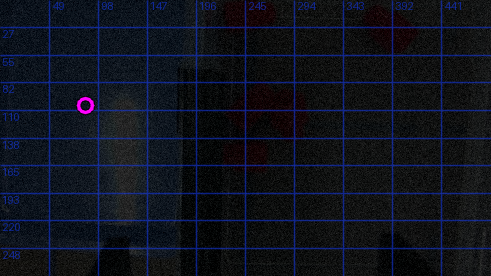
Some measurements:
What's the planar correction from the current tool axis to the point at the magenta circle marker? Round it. 18 cm left, 1 cm up
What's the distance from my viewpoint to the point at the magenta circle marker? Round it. 49 cm
